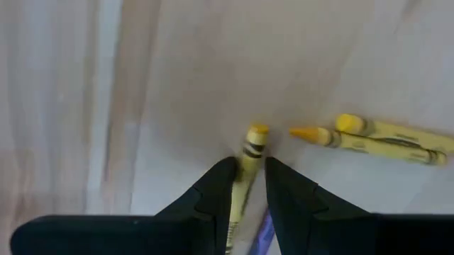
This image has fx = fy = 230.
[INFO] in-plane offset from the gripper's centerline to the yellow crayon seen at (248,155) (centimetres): left: 0.1; up: 1.0
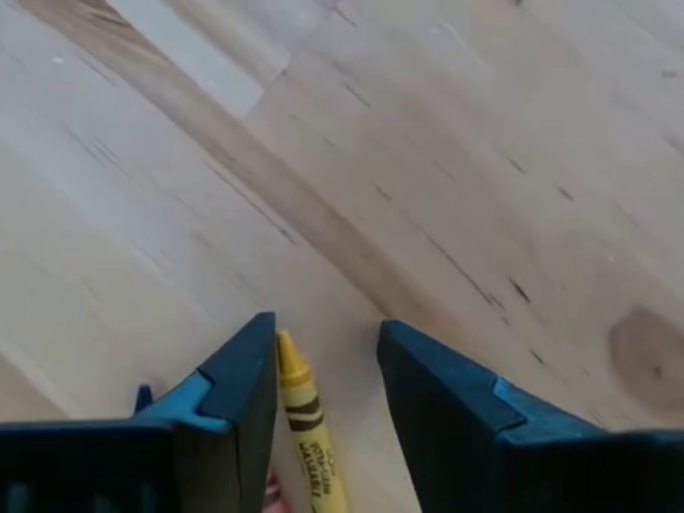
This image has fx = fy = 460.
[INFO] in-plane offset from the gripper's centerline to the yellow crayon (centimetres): left: 0.9; down: 1.6
